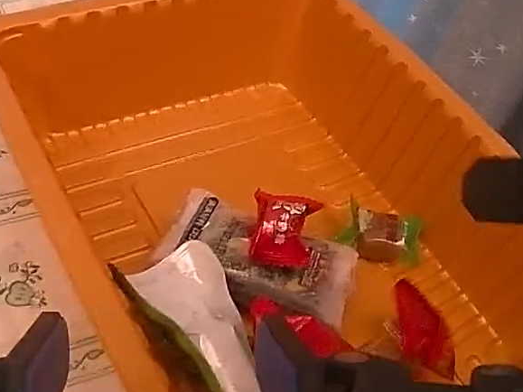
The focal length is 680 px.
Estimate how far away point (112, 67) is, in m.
0.352
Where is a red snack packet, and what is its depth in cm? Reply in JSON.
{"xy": [275, 242], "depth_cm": 27.8}
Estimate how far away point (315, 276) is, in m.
0.284
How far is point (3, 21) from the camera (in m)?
0.316
